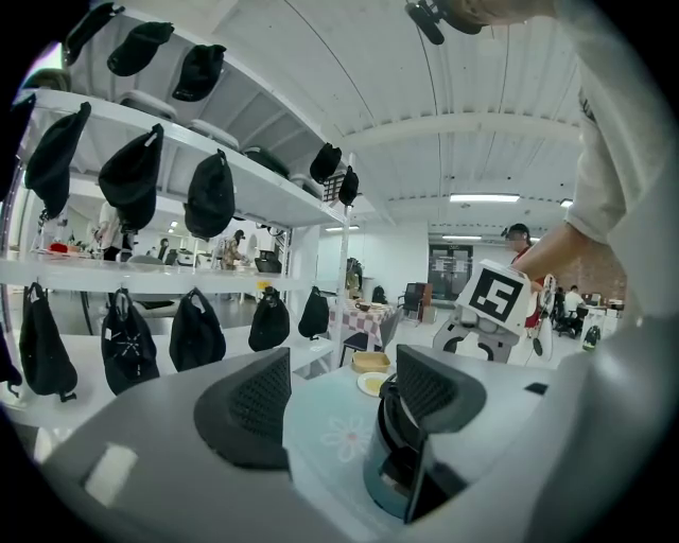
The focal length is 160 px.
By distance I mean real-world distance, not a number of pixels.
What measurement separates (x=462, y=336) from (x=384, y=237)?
4.615 m

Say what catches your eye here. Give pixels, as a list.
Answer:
- cooker [389,451]

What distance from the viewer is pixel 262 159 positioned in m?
0.658

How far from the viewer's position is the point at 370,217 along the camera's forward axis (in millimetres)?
4560

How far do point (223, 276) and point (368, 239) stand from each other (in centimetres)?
453.7

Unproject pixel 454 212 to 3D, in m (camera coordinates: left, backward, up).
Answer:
(-2.884, -3.486, 1.453)

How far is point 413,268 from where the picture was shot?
417.1cm

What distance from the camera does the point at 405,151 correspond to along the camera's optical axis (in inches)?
76.47

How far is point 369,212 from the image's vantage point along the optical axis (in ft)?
13.347

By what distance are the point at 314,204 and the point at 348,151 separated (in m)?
1.770

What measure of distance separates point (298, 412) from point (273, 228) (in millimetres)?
1307

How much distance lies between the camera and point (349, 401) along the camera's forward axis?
448mm

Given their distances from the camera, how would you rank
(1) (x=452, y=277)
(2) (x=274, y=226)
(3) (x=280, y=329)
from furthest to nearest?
(1) (x=452, y=277) → (2) (x=274, y=226) → (3) (x=280, y=329)

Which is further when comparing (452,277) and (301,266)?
(452,277)

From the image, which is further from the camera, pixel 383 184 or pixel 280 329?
pixel 383 184

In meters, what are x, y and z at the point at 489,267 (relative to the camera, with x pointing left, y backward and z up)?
(-0.173, -0.149, 0.002)

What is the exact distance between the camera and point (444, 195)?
9.584 ft

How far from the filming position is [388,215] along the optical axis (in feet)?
12.971
